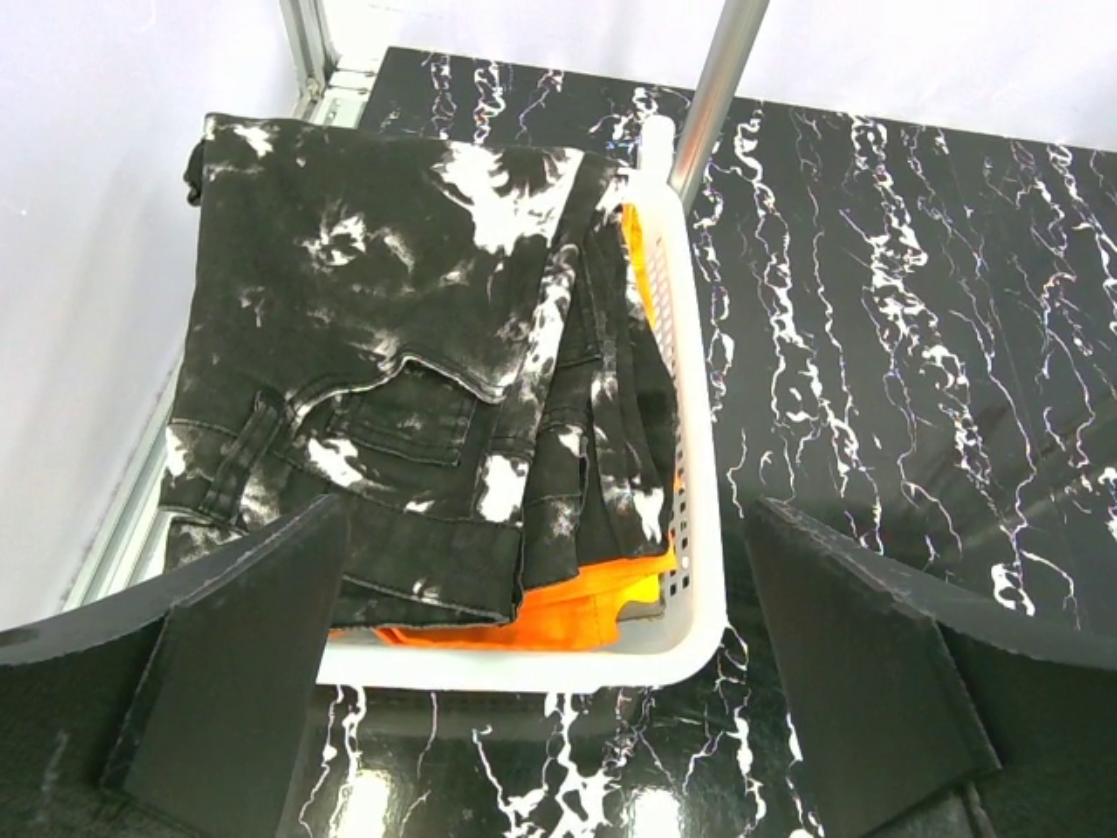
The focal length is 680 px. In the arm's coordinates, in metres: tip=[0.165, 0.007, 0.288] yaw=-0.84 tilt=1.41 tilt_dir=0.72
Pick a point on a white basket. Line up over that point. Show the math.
White basket: at (698, 524)
Where the gripper would land: (519, 675)
Error right in the image ≈ 0.089 m
Error up in the image ≈ 0.076 m
Image right, in the arm's axes = (cos(yaw), sin(yaw)) = (cos(-0.84), sin(-0.84)) = (0.667, -0.745)
Image up, in the arm's axes = (-sin(yaw), cos(yaw)) = (0.745, 0.667)
Move = error right * image right + error up * image up = 0.089 * (0.667, -0.745) + 0.076 * (0.745, 0.667) = (0.116, -0.016) m
Goal = tip + move = (0.165, 0.007) + (0.116, -0.016) = (0.281, -0.009) m
Distance to move = sqrt(0.116^2 + (-0.016)^2) = 0.117 m
Lined up already (within 0.02 m)? 0.117 >= 0.02, so no
